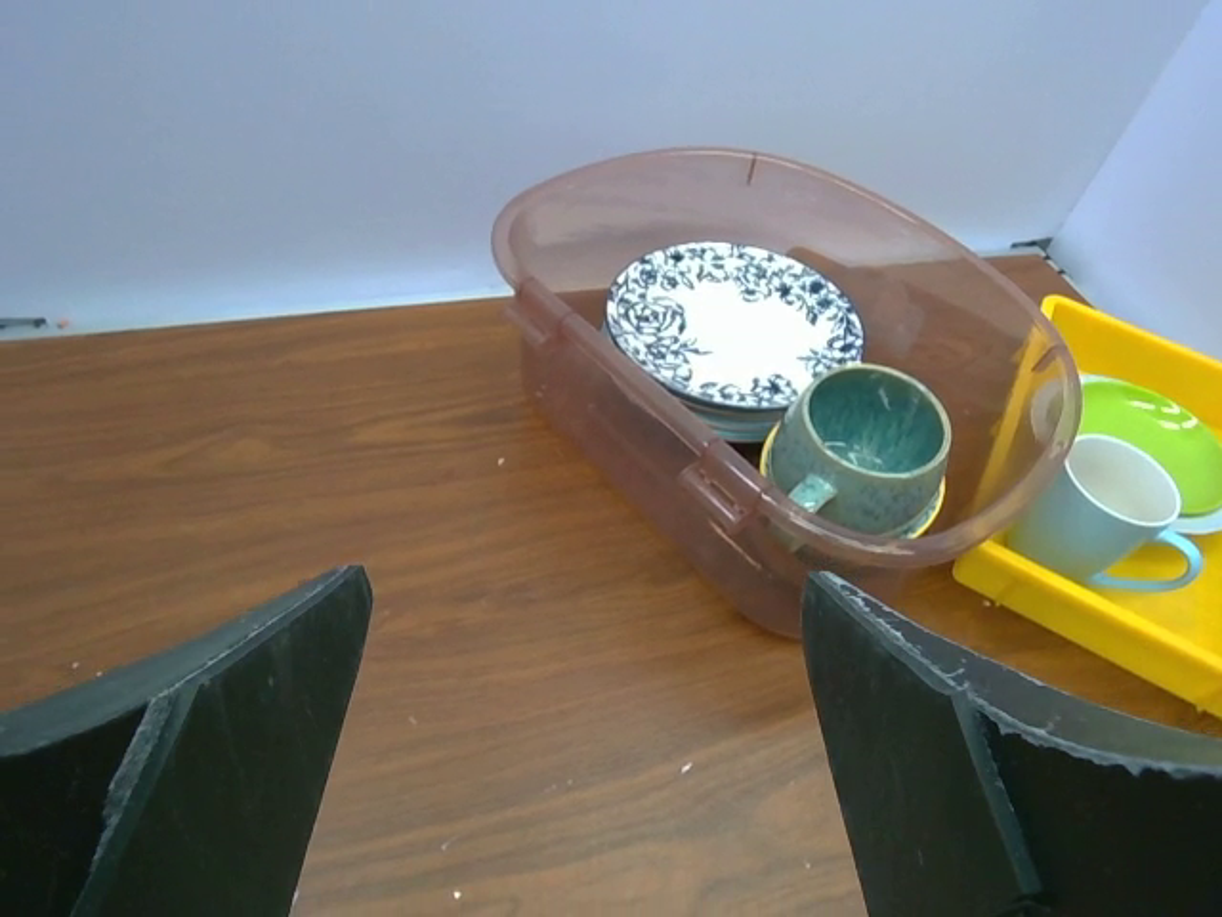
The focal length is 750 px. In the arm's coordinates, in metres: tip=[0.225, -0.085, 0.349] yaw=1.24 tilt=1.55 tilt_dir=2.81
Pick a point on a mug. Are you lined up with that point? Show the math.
Mug: at (863, 438)
Spot straight below the gripper: (538, 912)
Error right in the picture ≈ 0.201 m
Error up in the picture ≈ 0.264 m
Picture right, in the arm's axes = (cos(yaw), sin(yaw)) = (cos(1.24), sin(1.24)) = (0.325, 0.946)
Picture up, in the arm's axes = (-sin(yaw), cos(yaw)) = (-0.946, 0.325)
Move = error right · picture right + error up · picture up = 0.201 · (0.325, 0.946) + 0.264 · (-0.946, 0.325) = (-0.184, 0.276) m
Goal = tip + move = (0.225, -0.085) + (-0.184, 0.276) = (0.041, 0.191) m
Length of the move = √((-0.184)² + 0.276²) = 0.332 m
Lined up (within 0.02 m)? 0.332 ≥ 0.02, so no
